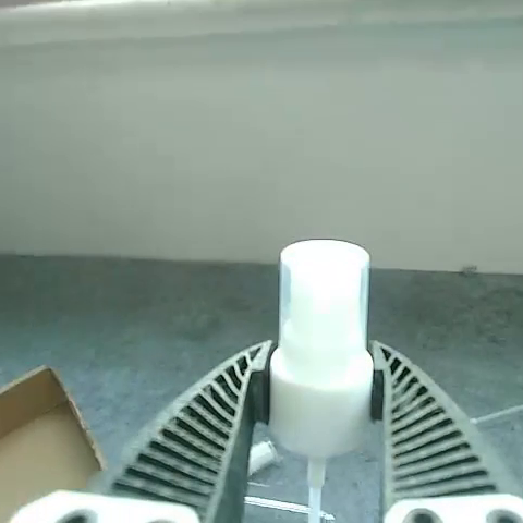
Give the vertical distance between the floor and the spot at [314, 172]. about 11.2 cm
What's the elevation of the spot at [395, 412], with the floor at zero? about 24.2 cm
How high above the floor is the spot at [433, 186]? about 9.7 cm
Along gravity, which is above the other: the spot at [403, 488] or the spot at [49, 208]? the spot at [403, 488]
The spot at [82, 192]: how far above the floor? about 9.1 cm
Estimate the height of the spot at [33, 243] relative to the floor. about 2.0 cm
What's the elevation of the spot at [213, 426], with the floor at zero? about 25.0 cm
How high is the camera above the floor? about 33.2 cm
